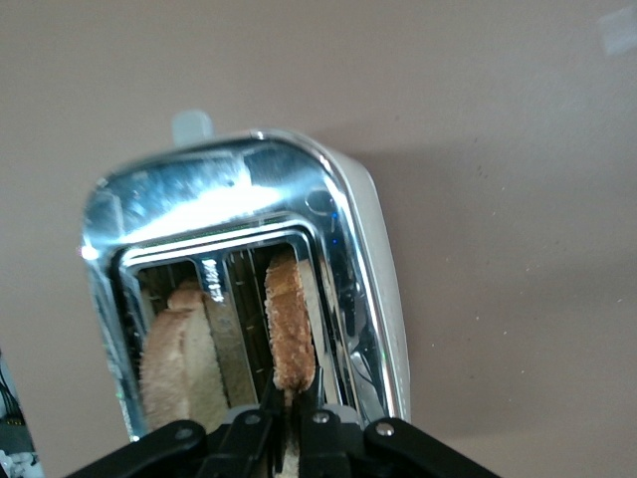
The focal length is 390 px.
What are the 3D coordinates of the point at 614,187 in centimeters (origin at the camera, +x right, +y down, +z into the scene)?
(23.8, -4.5, 31.1)

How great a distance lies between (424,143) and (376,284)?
0.628ft

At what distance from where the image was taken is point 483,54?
31.4cm

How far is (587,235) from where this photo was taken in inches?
12.58

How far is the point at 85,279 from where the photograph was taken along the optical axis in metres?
0.42

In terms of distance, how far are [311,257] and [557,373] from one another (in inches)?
11.49

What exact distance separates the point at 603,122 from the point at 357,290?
0.27m

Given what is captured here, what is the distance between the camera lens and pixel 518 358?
1.134 ft

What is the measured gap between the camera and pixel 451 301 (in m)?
0.35

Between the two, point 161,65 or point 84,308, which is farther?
point 84,308

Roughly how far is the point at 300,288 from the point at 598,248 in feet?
0.94

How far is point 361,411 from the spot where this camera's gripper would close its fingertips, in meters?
0.04

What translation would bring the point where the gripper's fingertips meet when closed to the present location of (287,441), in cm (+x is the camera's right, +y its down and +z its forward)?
(-0.2, 0.6, -3.2)

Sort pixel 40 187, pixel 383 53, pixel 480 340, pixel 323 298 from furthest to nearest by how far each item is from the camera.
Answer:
pixel 40 187 → pixel 480 340 → pixel 383 53 → pixel 323 298

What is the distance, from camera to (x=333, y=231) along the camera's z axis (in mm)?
174

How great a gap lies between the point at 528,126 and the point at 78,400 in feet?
1.80

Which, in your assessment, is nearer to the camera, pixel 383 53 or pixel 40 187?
pixel 383 53

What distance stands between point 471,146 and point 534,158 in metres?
0.05

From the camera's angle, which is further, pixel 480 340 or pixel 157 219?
pixel 480 340

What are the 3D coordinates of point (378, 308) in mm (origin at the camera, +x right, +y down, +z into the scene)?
(27, 31, 184)

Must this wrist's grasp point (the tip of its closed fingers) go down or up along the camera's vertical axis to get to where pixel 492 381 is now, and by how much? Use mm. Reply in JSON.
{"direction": "down", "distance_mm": 65}

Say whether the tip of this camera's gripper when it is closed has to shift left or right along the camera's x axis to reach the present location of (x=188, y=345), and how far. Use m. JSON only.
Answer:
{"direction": "left", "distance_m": 0.049}

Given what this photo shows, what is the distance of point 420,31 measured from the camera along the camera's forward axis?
0.32m

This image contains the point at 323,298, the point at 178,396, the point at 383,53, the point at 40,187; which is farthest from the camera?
the point at 40,187

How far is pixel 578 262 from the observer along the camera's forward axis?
32.4 cm

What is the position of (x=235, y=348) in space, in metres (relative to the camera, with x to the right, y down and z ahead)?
(-0.044, 0.053, 0.196)

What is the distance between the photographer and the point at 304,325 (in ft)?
0.49
